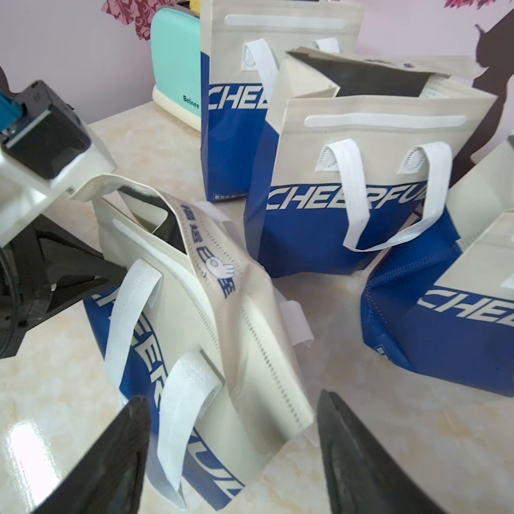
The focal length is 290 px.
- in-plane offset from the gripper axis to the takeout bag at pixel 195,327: Left 0.023 m, then down 0.027 m.
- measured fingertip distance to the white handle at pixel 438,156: 0.283 m.
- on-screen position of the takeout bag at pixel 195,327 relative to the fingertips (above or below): Above.
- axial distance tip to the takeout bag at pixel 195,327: 0.069 m.
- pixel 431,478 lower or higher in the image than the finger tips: Lower.
